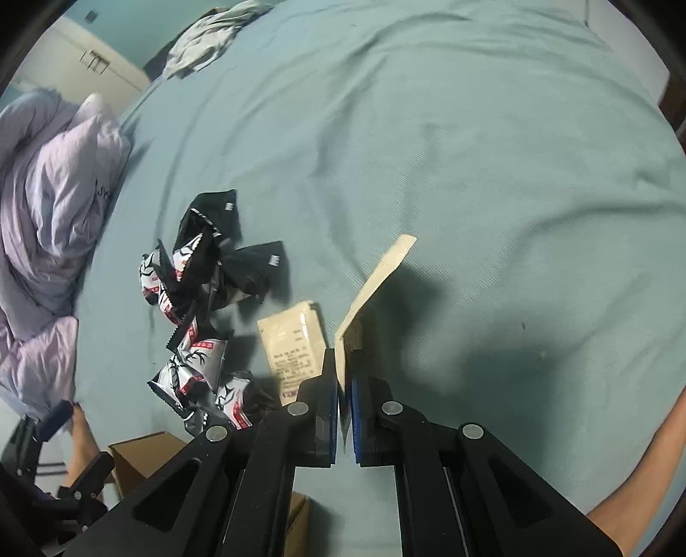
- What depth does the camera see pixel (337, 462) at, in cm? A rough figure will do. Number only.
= 15
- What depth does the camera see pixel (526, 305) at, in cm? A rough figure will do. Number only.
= 12
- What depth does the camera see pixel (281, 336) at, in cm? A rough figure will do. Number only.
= 16
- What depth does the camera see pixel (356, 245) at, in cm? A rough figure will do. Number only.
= 16
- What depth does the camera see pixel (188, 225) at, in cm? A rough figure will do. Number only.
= 18
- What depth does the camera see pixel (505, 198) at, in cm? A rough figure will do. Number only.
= 13
